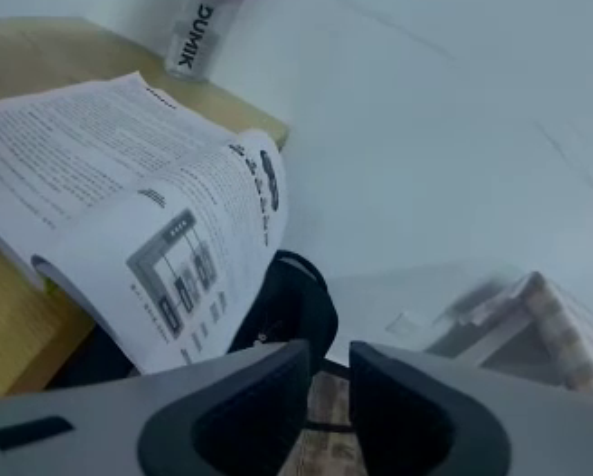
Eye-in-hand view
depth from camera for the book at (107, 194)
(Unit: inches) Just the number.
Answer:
6.5
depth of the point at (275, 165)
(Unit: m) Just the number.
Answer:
0.299
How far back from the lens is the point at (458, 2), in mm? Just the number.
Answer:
297
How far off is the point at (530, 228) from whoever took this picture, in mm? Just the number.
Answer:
465
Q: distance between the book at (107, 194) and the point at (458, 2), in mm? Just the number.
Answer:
536
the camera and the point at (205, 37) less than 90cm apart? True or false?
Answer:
true
